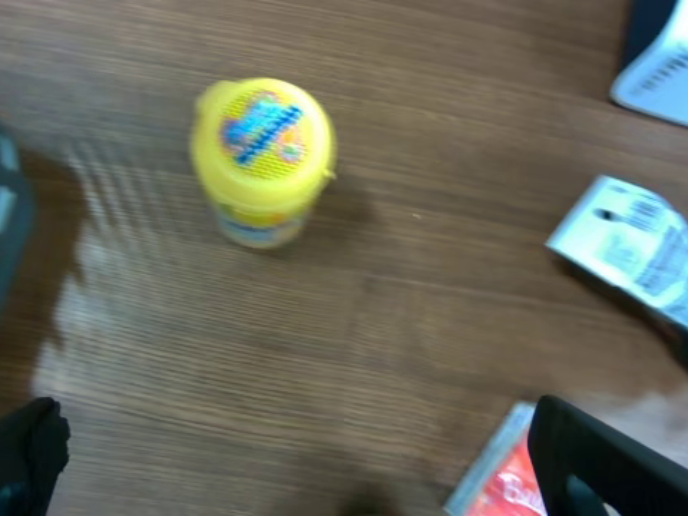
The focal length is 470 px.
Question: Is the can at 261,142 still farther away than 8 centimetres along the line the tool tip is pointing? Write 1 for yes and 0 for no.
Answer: 1

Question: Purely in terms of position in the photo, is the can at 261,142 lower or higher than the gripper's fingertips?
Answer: higher

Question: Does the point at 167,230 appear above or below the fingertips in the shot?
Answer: above

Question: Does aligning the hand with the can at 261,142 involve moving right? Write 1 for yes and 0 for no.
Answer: 0

